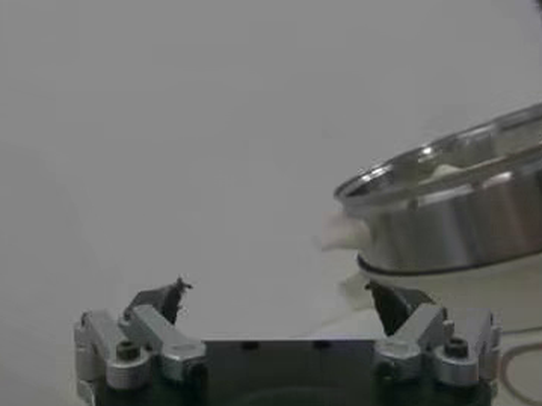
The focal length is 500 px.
Question: quick check: the point at x=213, y=281 or the point at x=505, y=311 closer to cam?
Answer: point at x=505, y=311

Question: What distance is there between the steamer seen at x=520, y=193 and the point at x=450, y=50? (Unit: centimeters) Number only.
Answer: 51.2

Question: Estimate the distance that separates the point at x=505, y=311 and the point at x=402, y=193. (Unit: centimeters) Number only.
Answer: 11.1

Question: 82 cm: is the steamer seen at x=520, y=193 farther than that from the camera? Yes or no?
Answer: no

Question: I need to know: is the point at x=65, y=98 over 28 cm from the camera? Yes or no?
Answer: yes

Question: Checking: how far is the point at x=450, y=50 from my camera right now? (Unit: centimeters) Number only.
Answer: 79.0

